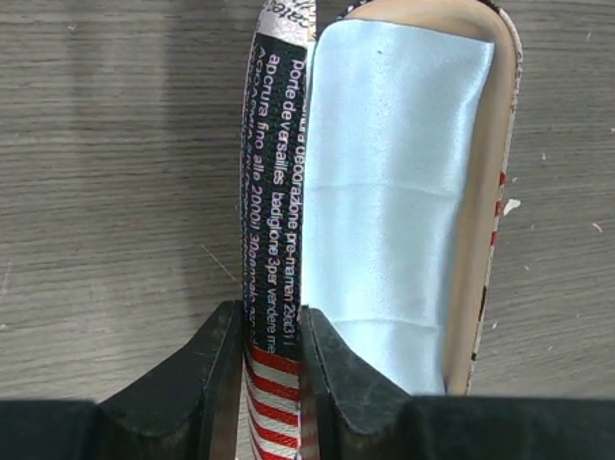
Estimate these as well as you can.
Between the point at (381, 273) and the point at (278, 214), which is at greater depth? Return JSON.
Answer:
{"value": "point at (381, 273)"}
How far away from the viewer does the point at (94, 264) sit in centimetres? Return JSON.
Answer:
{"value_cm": 18}
Give me the depth of the point at (351, 425). Give it in centimetres. Return JSON.
Answer:
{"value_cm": 6}
The point at (229, 417) is how far from the camera in centimetres? Return JSON.
Answer:
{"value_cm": 11}
Which is closer to the camera if you compare the point at (298, 145) and the point at (430, 413)? Return JSON.
Answer:
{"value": "point at (430, 413)"}
How far are the point at (278, 214) and the point at (430, 413) from each other in centimetres? Return JSON.
Answer:
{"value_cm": 8}
The point at (351, 425) and the point at (229, 417): distance in centimetres? Return JSON.
Answer:
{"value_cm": 5}
